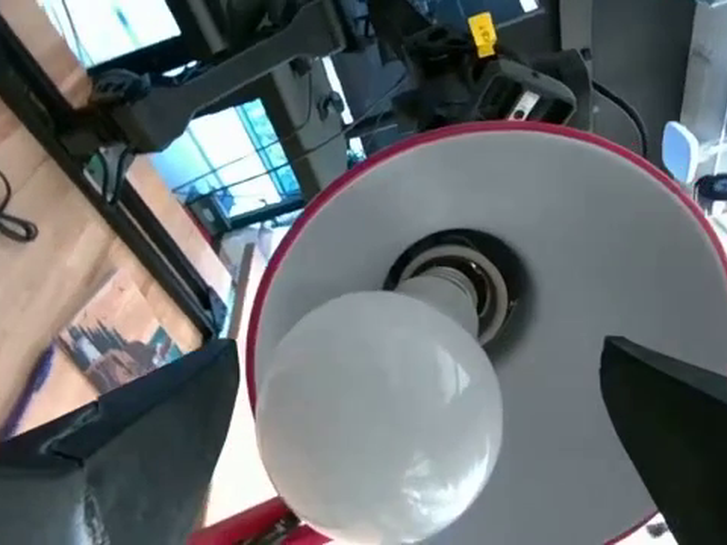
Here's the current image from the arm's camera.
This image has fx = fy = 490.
How far across, left or right, is the white lightbulb at (380, 398) from the jaws, in cm? Answer in JSON. Count right as positive.

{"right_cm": -0.9}

